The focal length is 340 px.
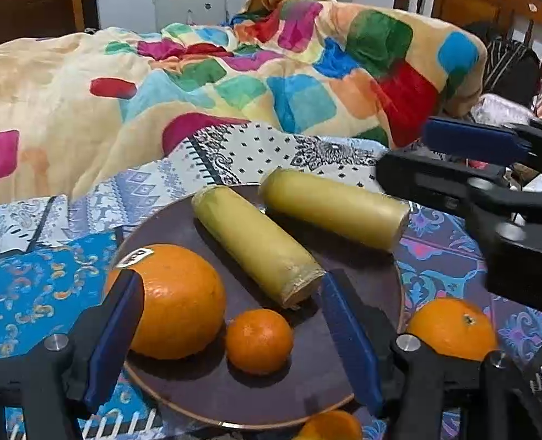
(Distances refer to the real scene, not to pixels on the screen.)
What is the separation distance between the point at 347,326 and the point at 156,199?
32.8 cm

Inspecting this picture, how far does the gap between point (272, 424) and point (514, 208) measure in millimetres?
140

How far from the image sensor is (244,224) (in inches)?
8.74

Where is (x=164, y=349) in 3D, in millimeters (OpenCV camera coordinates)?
(-52, 67, 157)

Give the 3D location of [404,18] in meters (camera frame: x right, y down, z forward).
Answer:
(0.293, -0.409, 0.579)

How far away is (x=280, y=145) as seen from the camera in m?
0.402

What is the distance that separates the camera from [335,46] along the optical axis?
27.27 inches

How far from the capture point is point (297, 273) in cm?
19.6

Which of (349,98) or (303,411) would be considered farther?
(349,98)

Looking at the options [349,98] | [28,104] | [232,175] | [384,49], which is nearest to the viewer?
[232,175]

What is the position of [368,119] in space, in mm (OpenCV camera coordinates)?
(170, -168, 548)

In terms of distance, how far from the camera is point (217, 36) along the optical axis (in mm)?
894

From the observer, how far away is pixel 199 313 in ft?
0.531

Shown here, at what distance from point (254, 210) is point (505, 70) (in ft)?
3.468

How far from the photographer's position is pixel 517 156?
0.423 feet

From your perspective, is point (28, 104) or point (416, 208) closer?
point (416, 208)

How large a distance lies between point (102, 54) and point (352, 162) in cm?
60.7

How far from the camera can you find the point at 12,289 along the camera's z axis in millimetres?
197

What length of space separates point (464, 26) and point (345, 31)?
0.822 metres

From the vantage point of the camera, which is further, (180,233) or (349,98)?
(349,98)

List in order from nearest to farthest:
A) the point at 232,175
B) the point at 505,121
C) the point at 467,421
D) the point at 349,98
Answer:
the point at 467,421 → the point at 232,175 → the point at 349,98 → the point at 505,121

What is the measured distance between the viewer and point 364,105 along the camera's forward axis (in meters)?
0.557

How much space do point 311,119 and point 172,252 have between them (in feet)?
1.367
